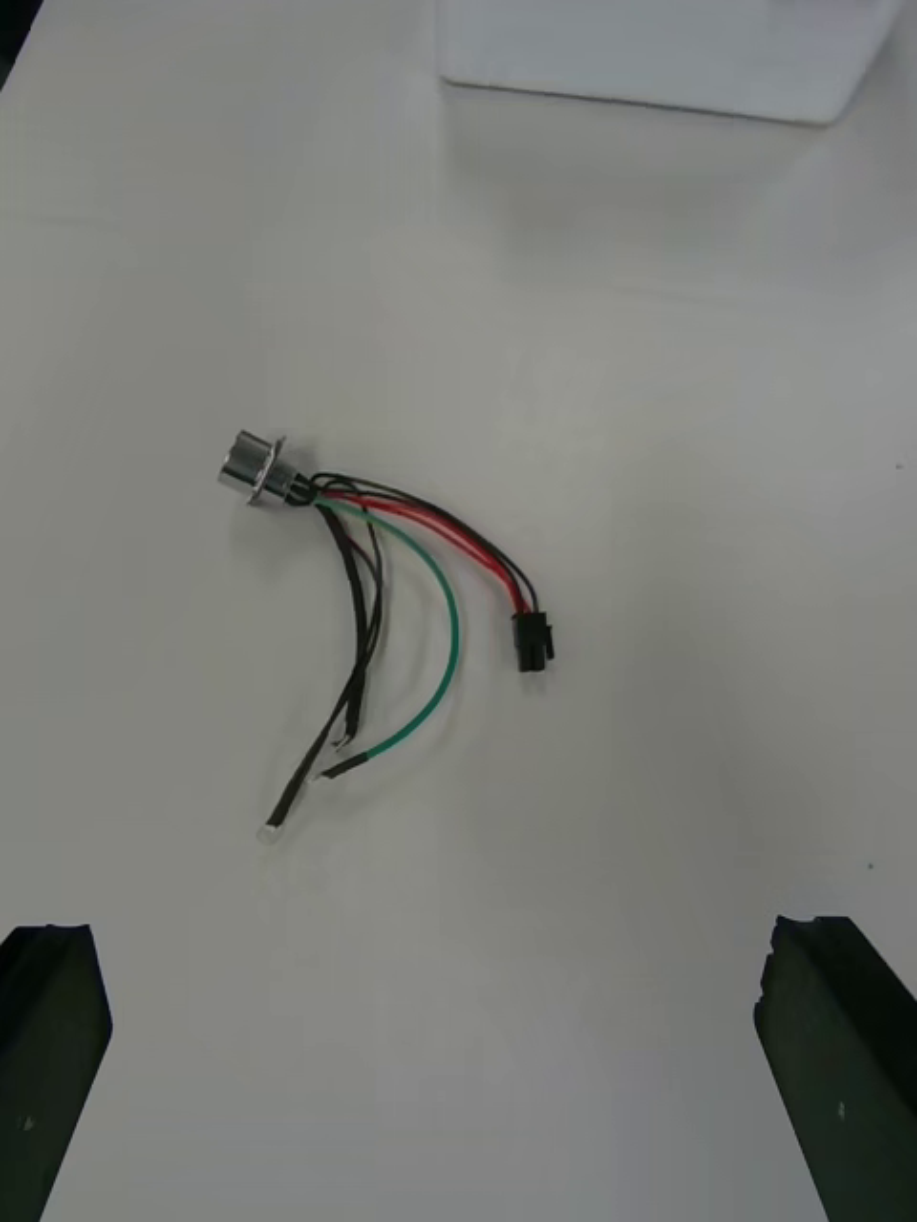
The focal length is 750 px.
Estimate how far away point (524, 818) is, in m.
0.310
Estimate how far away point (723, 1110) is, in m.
0.277
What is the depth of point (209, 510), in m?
0.353
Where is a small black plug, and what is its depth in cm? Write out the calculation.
Location: (533, 634)
Edges: (531, 611), (536, 670)
Span in pixels = sqrt((536 - 531)**2 + (670 - 611)**2) = 59 px
Physical span ~ 2.6 cm
Distance from the camera = focal length * physical span / span in pixels = 750 * 2.6 / 59 = 33.1 cm
